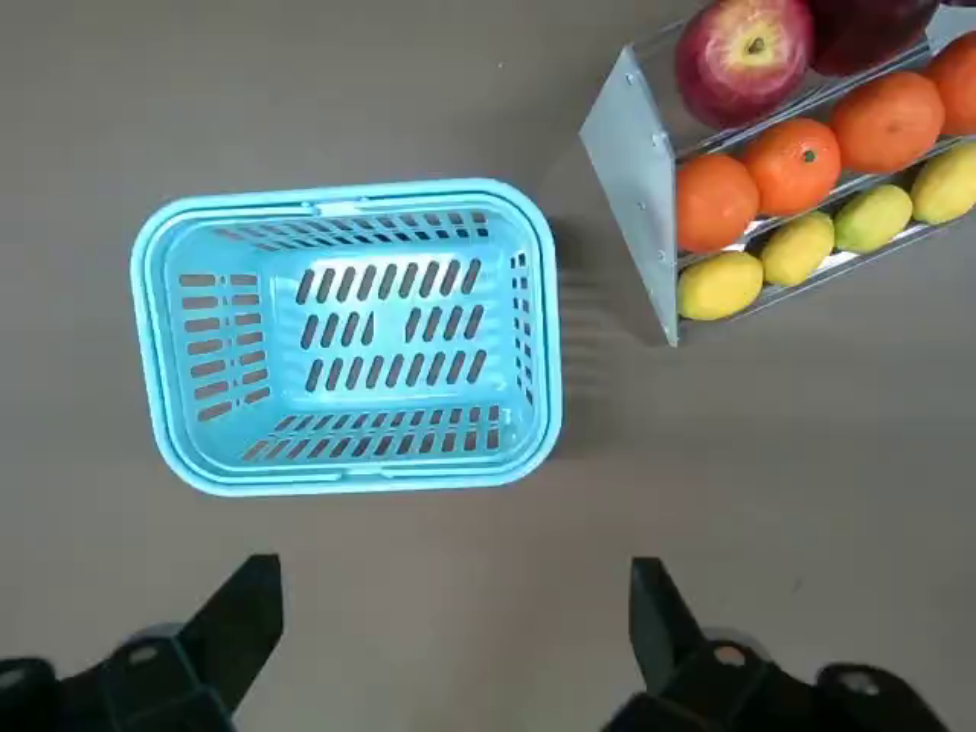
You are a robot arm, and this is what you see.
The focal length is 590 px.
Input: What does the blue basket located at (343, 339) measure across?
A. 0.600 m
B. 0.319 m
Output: B.
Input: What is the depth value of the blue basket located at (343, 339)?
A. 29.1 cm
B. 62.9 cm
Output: B.
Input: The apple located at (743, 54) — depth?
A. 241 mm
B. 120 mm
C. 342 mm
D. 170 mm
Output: C.
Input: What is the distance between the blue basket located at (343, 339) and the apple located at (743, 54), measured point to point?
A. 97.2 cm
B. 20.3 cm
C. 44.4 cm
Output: C.
